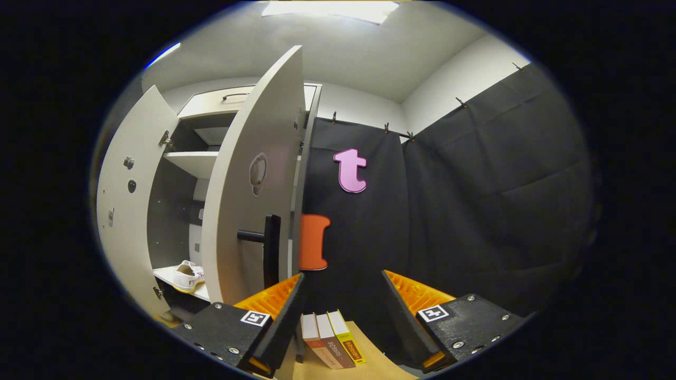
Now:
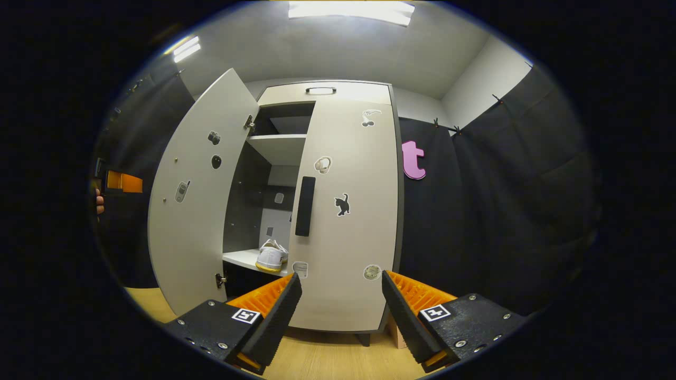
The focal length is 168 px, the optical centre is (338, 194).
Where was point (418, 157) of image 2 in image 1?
[359, 167]
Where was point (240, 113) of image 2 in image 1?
[156, 130]
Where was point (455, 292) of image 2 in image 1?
hidden
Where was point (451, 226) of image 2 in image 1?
[392, 244]
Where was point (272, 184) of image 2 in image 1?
[197, 199]
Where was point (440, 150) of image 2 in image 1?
[387, 160]
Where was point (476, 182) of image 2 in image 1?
[424, 196]
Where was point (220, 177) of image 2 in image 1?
[136, 200]
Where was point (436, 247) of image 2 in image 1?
[374, 267]
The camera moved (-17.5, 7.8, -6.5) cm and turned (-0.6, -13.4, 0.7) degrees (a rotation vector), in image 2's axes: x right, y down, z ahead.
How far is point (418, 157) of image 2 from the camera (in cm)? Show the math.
Same point in image 1: (359, 167)
Lens distortion: too large to triangulate
Depth by eye ≈ 94.7 cm
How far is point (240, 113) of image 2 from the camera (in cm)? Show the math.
Same point in image 1: (156, 130)
Lens distortion: too large to triangulate
Depth by eye ≈ 41.4 cm
